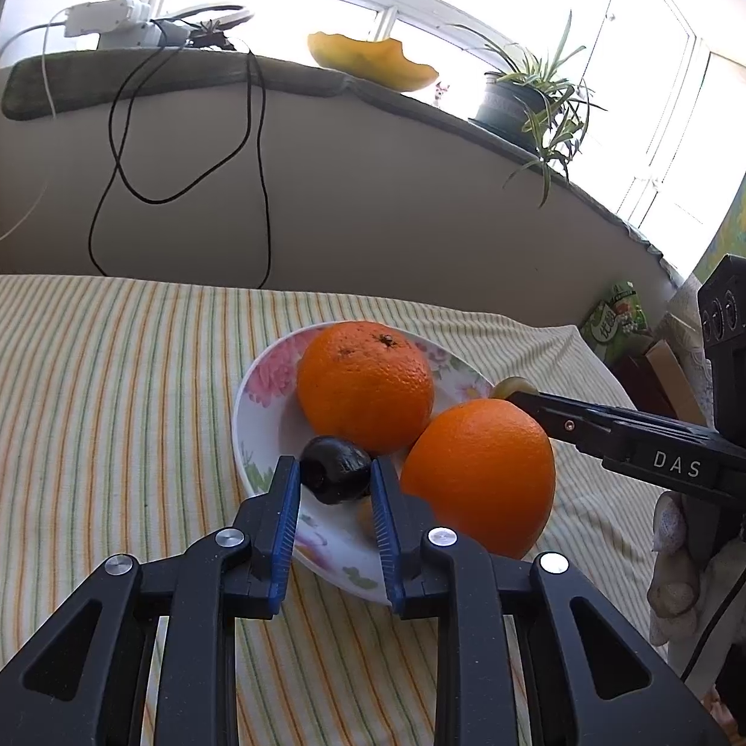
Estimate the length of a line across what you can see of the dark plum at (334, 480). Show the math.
Actual span ≈ 2.2 cm
Edges: (332, 504), (338, 438)
Span in the image = √((338 − 332)² + (504 − 438)²) = 66 px
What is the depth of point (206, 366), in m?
0.220
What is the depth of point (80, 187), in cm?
32.6
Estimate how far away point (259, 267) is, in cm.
48.7
